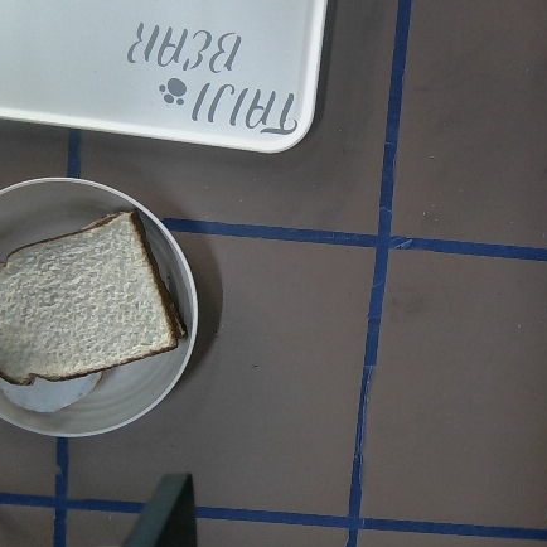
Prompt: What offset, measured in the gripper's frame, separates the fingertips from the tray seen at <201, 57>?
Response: Left: 10.7 cm, up: 18.8 cm, forward: 30.7 cm

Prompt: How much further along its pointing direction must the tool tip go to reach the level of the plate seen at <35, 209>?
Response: 29.4 cm

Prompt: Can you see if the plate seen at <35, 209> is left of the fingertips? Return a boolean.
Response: True

